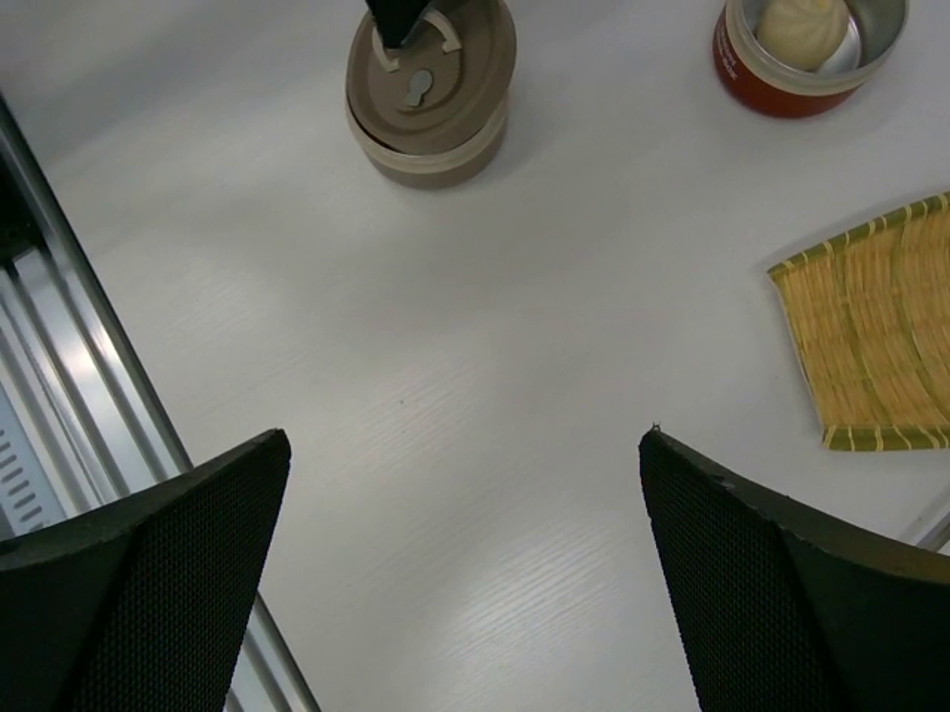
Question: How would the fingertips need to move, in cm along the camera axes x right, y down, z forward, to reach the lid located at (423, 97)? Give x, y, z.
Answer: (-2.8, -18.5, 21.3)

